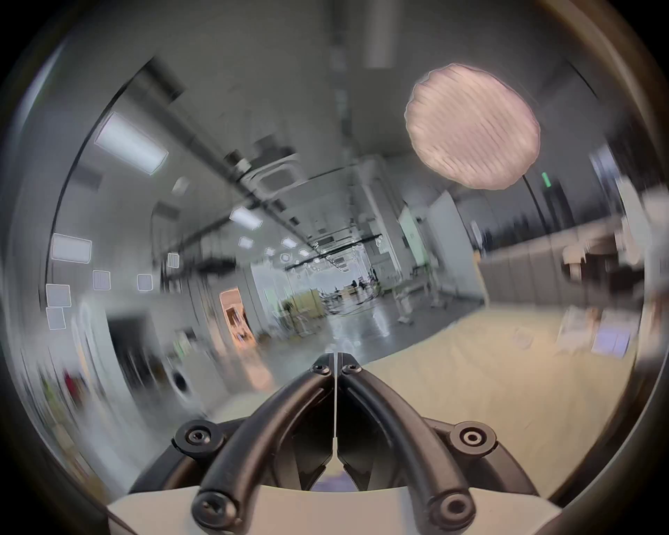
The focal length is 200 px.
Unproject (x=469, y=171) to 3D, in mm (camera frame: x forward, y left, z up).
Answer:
(1077, -942, 677)

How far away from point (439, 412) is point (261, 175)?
12.411 feet

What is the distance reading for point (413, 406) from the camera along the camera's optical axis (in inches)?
22.68

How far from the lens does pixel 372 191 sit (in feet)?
21.46

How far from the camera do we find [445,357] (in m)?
0.81

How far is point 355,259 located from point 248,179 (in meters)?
5.46

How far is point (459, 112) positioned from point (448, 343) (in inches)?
52.25

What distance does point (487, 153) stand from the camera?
0.86 metres

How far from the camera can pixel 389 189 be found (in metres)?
6.44

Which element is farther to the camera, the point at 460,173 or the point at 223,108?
the point at 223,108

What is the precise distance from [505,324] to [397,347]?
74.30 inches

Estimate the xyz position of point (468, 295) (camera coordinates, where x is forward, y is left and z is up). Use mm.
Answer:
(3020, -2403, -495)

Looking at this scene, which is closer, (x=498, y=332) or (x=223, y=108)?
(x=498, y=332)

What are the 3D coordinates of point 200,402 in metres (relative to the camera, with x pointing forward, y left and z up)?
(1.870, 1.817, -1.819)

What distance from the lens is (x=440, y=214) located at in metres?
3.33

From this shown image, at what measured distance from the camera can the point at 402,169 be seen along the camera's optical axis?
7.50 m

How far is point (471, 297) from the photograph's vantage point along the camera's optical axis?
9.437 ft

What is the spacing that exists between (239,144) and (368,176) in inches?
139.58

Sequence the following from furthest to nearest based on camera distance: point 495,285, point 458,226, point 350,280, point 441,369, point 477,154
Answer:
point 350,280, point 458,226, point 495,285, point 477,154, point 441,369

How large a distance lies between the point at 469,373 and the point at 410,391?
0.25 meters

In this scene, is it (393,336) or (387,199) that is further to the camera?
(387,199)

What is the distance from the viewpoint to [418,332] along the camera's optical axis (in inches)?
104.18

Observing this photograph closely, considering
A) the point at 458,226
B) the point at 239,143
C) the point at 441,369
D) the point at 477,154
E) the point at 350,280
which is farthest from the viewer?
the point at 350,280
